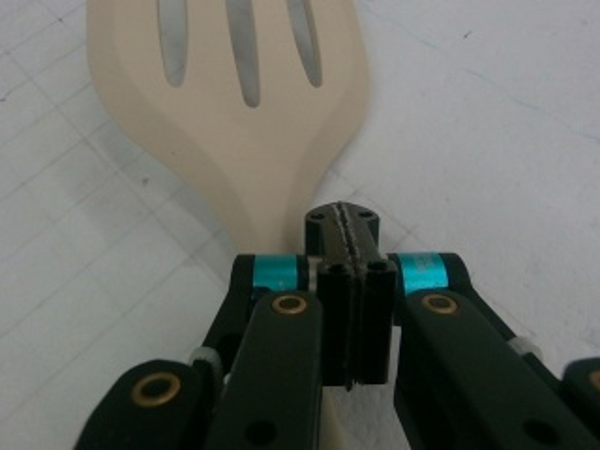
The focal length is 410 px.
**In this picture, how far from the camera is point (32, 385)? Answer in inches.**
4.1

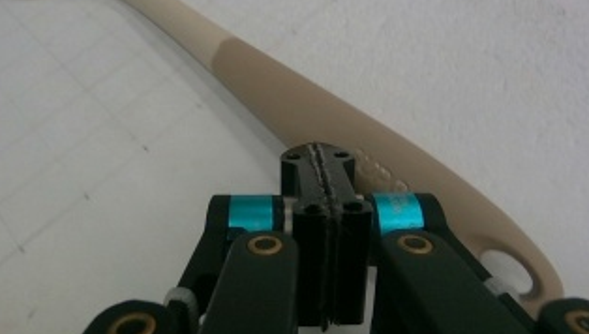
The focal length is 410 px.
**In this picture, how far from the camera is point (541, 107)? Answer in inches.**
5.2

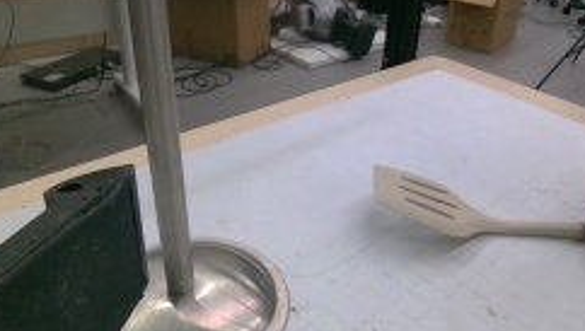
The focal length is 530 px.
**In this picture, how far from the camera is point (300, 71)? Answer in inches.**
95.5

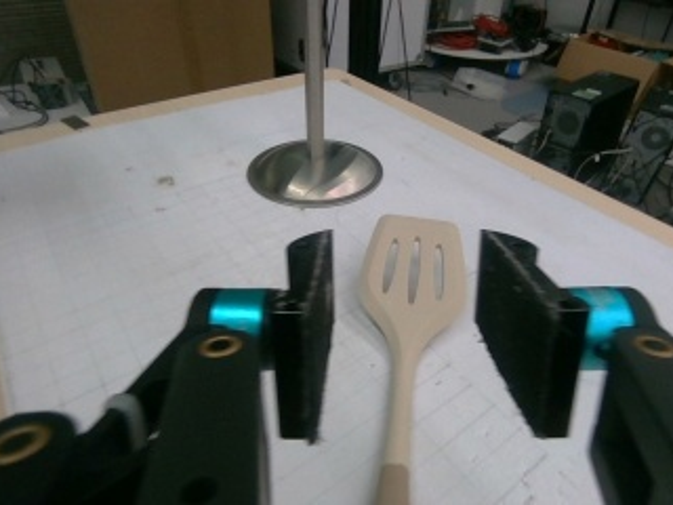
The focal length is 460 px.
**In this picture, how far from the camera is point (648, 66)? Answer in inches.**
82.7

